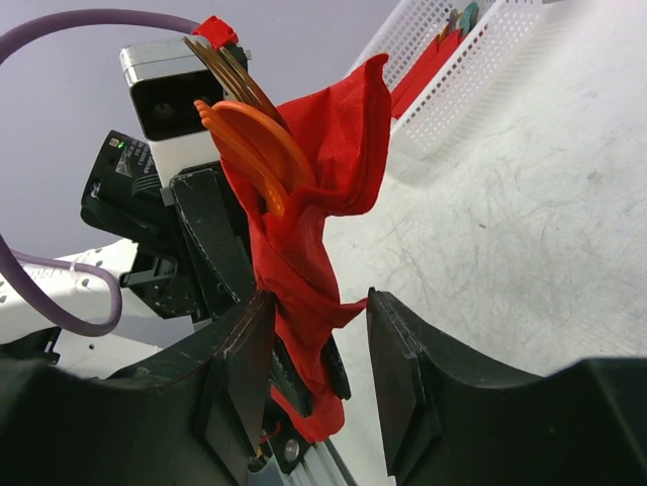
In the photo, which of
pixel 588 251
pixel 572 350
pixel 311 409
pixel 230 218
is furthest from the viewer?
pixel 588 251

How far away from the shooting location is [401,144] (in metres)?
0.597

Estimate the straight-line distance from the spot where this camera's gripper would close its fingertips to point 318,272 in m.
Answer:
0.013

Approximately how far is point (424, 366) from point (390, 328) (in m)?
0.028

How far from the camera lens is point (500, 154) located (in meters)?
0.530

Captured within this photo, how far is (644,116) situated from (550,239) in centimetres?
15.7

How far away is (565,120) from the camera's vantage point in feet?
1.571

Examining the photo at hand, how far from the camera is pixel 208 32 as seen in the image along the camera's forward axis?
0.594 ft

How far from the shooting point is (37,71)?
587mm

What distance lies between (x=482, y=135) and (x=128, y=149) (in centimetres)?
48.5

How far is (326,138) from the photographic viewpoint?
5.00 inches

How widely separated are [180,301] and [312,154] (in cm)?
23.4

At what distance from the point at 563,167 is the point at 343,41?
496 millimetres

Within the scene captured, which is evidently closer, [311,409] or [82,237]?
[311,409]

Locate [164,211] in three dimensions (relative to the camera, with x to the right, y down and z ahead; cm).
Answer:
(-10.3, -2.0, 26.1)

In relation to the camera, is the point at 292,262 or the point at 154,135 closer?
the point at 292,262

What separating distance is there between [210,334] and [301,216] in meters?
0.048

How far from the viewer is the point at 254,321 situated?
0.110m

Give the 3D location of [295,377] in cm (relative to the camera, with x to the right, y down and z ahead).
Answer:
(-1.1, 5.6, 16.4)

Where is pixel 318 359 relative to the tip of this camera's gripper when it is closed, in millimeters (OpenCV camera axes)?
(2, 29, 12)

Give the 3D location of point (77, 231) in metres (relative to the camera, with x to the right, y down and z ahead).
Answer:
(-0.423, -0.018, 0.683)

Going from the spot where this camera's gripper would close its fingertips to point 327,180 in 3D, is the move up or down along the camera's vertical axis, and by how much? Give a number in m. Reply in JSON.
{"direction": "up", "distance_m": 0.038}

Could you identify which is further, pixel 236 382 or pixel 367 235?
pixel 367 235

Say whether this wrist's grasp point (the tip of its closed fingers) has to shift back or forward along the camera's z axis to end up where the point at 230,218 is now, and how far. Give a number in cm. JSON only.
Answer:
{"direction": "forward", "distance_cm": 4.7}

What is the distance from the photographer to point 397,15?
2.373 feet

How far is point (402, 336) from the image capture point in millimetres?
94

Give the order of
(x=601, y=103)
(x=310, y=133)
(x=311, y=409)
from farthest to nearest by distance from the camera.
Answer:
1. (x=601, y=103)
2. (x=311, y=409)
3. (x=310, y=133)
